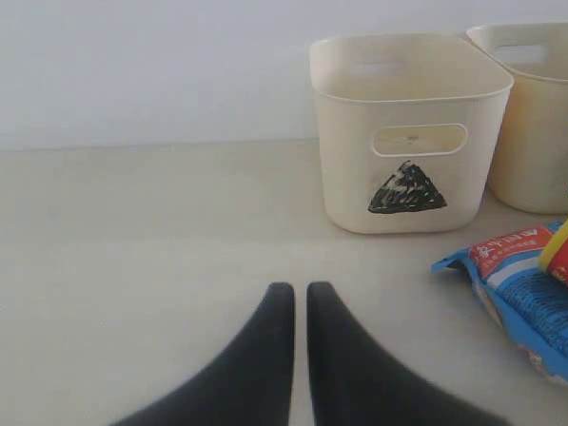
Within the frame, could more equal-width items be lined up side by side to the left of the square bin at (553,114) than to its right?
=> Yes
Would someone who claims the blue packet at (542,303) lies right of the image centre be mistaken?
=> No
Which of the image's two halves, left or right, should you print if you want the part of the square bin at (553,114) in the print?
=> Right
